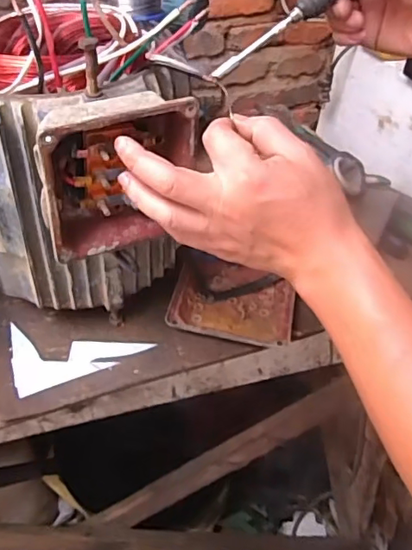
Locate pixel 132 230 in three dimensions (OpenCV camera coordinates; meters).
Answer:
(-0.064, -0.040, 0.429)

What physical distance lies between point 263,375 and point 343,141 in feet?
1.579

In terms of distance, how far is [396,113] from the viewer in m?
0.799

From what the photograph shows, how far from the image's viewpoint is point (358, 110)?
87.2 centimetres

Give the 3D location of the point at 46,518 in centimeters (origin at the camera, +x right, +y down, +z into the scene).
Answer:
(-35.3, 50.9, 114.7)

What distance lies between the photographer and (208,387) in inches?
25.23

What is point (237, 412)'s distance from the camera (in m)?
1.038

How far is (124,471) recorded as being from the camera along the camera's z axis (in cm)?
94.3

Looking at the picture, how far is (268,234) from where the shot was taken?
1.156 feet

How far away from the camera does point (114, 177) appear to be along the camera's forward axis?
39.4cm

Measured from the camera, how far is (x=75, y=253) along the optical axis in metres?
0.404

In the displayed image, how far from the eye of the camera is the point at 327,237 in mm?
346

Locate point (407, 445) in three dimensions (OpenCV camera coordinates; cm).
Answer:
(10.8, 9.1, 33.1)
